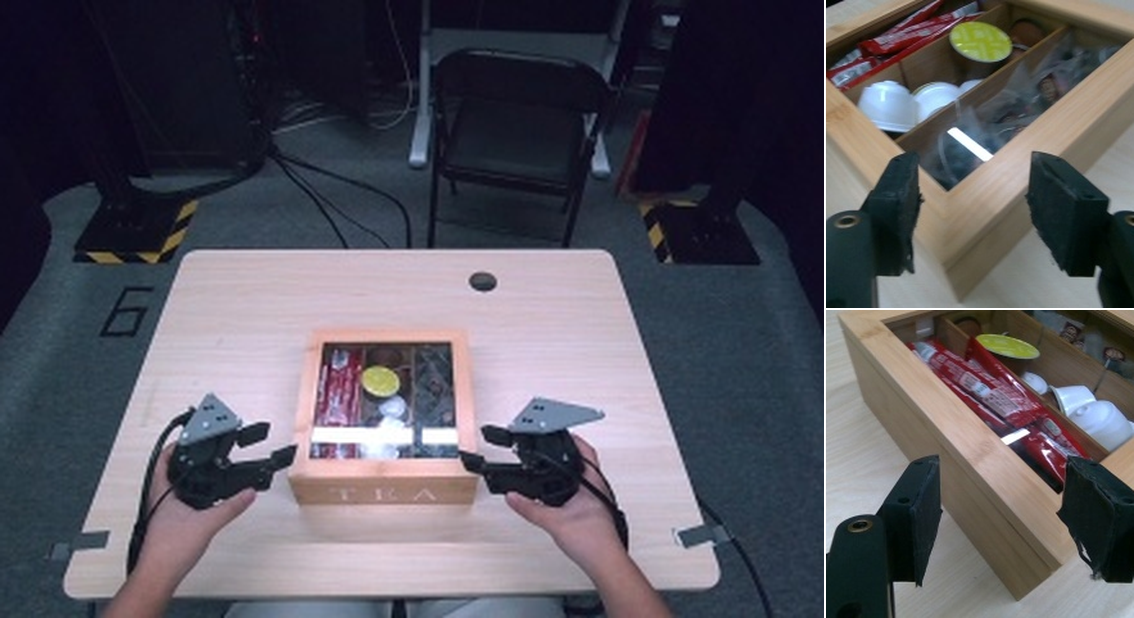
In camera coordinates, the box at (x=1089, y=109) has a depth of sixteen centimetres.
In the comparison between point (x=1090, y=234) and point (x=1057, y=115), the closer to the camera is point (x=1090, y=234).
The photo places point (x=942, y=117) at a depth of nineteen centimetres.
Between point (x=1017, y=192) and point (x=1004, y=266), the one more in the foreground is point (x=1017, y=192).
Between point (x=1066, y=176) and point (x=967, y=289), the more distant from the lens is point (x=967, y=289).
